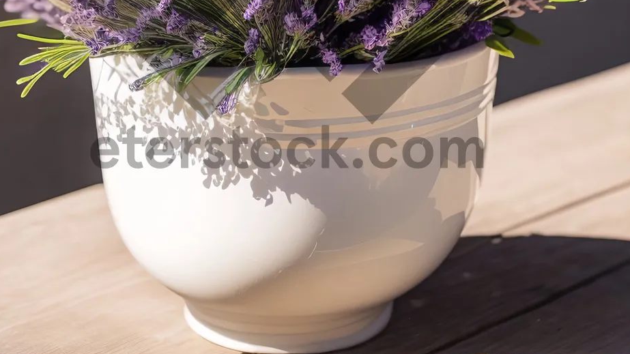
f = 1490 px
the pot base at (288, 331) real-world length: 0.089 m.
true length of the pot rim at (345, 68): 0.169 m.
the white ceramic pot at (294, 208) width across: 0.157 m.
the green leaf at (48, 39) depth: 0.663 m.
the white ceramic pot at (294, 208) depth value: 0.628 m.
